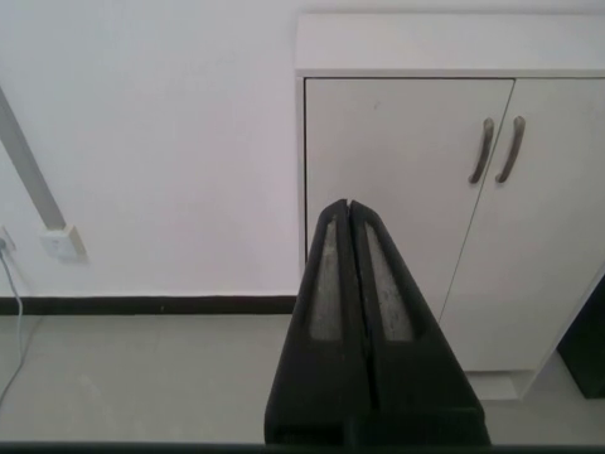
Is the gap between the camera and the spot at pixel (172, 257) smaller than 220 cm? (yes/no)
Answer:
Yes
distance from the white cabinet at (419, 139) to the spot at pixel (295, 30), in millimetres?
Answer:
362
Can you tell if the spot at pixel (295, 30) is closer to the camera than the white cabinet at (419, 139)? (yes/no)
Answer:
No
